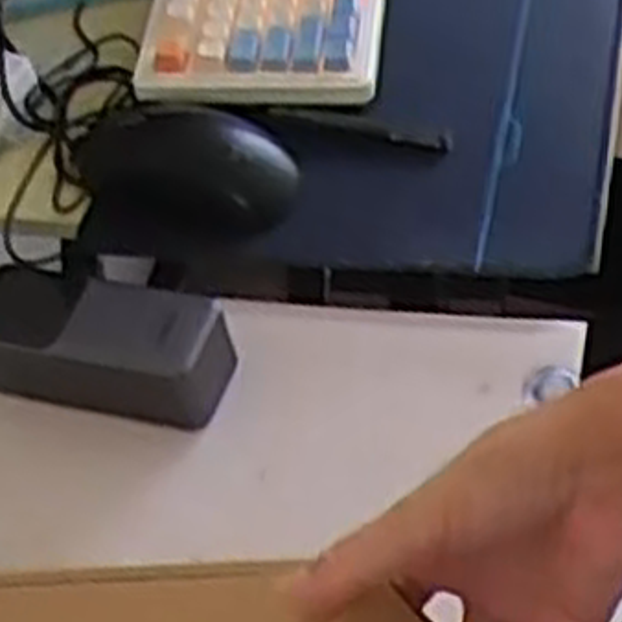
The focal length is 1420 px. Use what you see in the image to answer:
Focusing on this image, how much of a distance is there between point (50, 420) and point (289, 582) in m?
0.337

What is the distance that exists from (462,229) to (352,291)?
76mm

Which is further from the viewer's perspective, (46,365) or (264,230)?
(264,230)

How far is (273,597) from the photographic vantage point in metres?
0.455

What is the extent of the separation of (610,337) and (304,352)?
25.6 cm

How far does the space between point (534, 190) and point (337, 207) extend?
11.3cm

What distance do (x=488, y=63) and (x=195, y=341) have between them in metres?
0.306

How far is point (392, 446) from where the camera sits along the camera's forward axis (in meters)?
0.734

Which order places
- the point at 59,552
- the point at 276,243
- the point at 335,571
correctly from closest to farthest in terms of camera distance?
1. the point at 335,571
2. the point at 59,552
3. the point at 276,243

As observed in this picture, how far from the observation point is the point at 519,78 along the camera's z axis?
0.896 meters

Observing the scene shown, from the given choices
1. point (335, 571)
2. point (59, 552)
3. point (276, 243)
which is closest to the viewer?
point (335, 571)

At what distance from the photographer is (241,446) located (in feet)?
2.433

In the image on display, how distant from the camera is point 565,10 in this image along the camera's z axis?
960 mm

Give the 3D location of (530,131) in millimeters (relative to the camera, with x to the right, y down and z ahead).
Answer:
(133, -109, 851)

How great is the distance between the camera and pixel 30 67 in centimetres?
91.8

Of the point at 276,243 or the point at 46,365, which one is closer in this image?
the point at 46,365

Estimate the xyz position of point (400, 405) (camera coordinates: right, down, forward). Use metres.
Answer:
(0.047, 0.050, 0.745)

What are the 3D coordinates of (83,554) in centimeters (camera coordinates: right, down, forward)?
(-11.2, 12.2, 71.8)

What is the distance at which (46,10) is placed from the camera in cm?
98.0

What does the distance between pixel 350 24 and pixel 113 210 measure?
0.187m

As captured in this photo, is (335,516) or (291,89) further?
(291,89)

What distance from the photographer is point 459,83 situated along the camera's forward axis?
0.889 metres

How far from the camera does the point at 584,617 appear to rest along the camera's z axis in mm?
465
